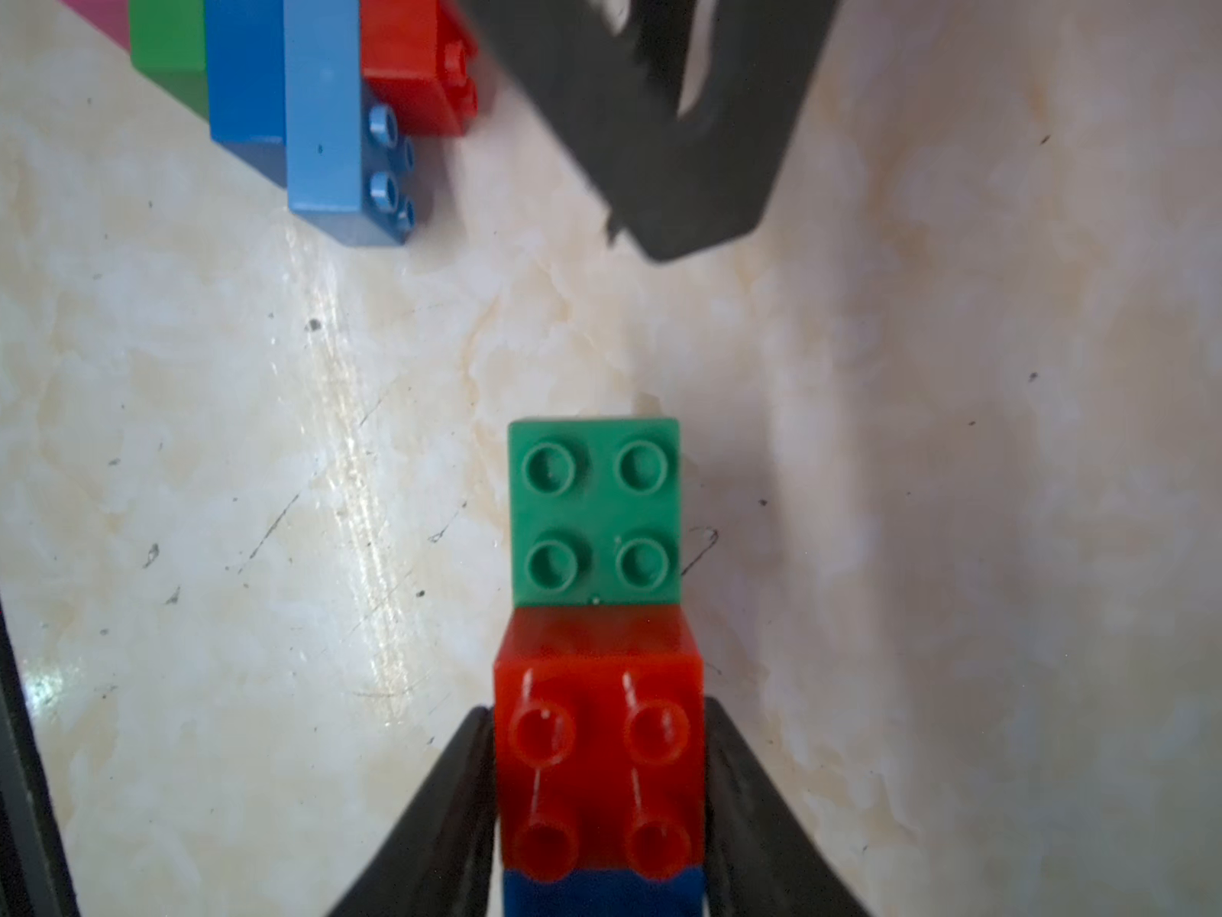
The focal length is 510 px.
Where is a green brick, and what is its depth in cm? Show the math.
Position in the image: (593, 518)
Endpoints: (510, 514), (681, 510)
Span in pixels = sqrt((681 - 510)^2 + (514 - 510)^2) = 171 px
Actual span: about 3.3 cm
Distance = focal length * actual span / span in pixels = 510 * 3.3 / 171 = 9.8 cm
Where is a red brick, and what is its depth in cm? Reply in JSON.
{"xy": [596, 760], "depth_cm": 8.4}
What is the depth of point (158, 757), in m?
0.17
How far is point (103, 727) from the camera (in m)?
0.17
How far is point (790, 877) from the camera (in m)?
0.06
